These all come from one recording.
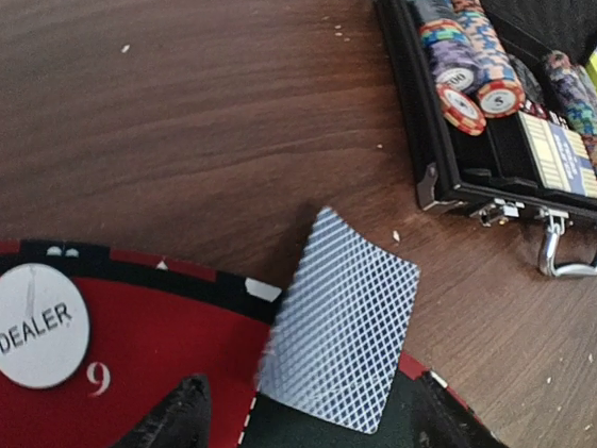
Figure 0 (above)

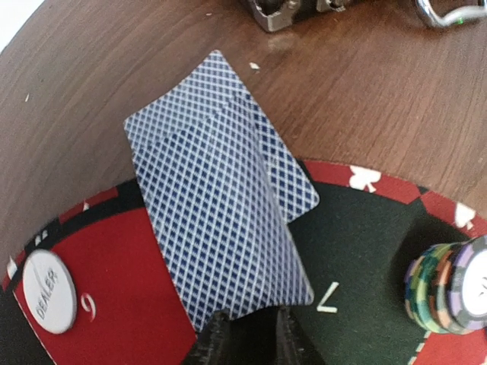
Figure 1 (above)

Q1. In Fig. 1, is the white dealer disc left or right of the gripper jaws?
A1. left

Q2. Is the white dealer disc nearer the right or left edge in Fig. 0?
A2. left

